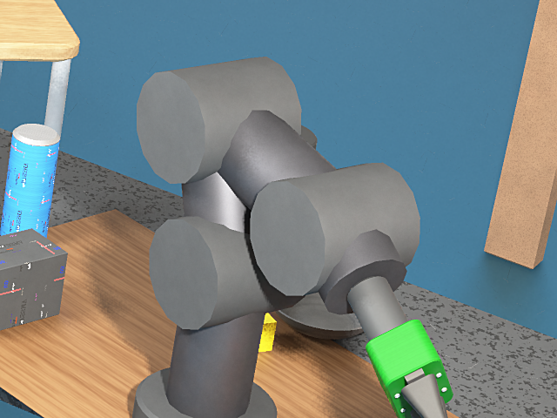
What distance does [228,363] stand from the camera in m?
2.363

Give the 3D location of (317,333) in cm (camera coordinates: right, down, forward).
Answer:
(4.2, 13.5, 262.4)

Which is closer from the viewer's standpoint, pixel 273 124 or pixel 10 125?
pixel 273 124

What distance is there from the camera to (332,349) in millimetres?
2638

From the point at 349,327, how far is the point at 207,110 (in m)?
0.493

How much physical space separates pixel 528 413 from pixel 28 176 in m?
0.611

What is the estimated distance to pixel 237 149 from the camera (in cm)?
228.1

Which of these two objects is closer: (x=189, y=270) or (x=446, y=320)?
(x=189, y=270)

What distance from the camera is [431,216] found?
4493 mm

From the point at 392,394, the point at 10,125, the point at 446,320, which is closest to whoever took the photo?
the point at 392,394

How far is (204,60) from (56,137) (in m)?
2.317

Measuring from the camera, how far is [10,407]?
11.929 ft

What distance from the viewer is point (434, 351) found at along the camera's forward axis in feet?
7.056

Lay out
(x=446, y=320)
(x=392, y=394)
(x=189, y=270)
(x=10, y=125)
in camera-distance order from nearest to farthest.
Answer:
(x=392, y=394), (x=189, y=270), (x=446, y=320), (x=10, y=125)

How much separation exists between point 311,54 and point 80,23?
19.30 inches

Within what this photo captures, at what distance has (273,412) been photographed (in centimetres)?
242.6

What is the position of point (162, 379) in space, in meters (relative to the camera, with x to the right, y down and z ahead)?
(-0.117, 0.172, 2.449)

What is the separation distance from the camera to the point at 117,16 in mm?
5145

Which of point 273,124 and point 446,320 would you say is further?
point 446,320

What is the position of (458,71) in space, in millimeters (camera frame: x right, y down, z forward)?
(384, -293, 5174)

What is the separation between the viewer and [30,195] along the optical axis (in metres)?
2.702

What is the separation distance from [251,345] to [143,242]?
1.491 ft

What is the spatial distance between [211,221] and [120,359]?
0.289 metres
